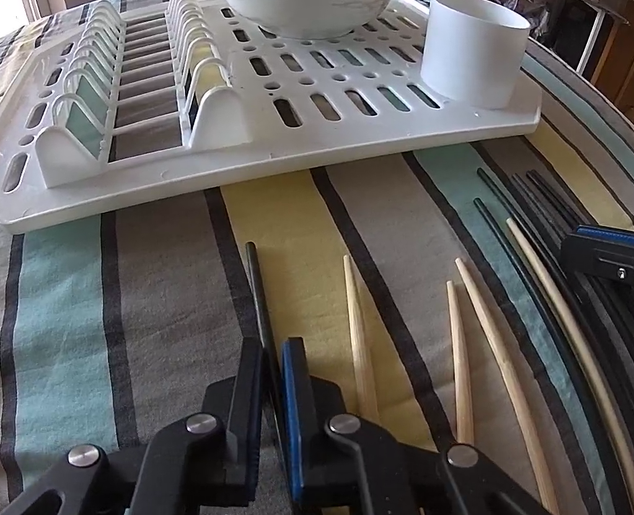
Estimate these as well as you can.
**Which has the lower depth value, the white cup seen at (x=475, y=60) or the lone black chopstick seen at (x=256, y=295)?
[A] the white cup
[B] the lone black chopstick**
B

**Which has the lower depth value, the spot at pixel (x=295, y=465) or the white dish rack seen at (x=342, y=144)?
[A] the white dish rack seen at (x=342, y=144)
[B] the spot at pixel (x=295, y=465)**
B

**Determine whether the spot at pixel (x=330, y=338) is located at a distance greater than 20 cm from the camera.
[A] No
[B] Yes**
A

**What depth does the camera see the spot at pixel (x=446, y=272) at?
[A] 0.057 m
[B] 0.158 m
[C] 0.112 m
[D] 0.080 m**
B

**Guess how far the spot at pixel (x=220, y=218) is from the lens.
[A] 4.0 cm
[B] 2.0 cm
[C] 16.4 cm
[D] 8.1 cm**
C

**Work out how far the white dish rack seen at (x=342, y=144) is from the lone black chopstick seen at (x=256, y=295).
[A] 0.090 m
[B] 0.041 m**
A

